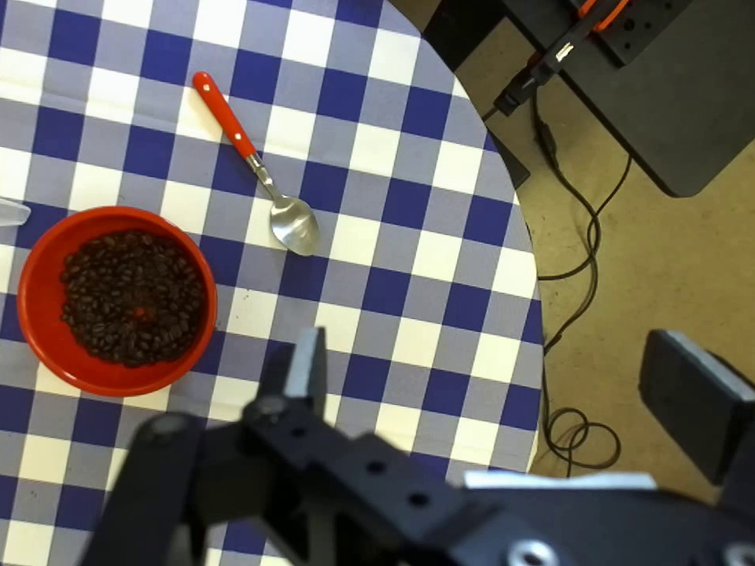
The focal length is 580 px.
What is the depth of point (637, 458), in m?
1.454
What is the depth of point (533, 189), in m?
1.367
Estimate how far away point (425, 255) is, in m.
0.558
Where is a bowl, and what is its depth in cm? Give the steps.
Pixel: (41, 302)
Endpoints: (117, 206), (117, 397)
Apparent size = 397 − 206 = 191 px
Real size ≈ 16.1 cm
Depth = focal length × real size ÷ apparent size = 580 × 16.1 ÷ 191 = 48.9 cm
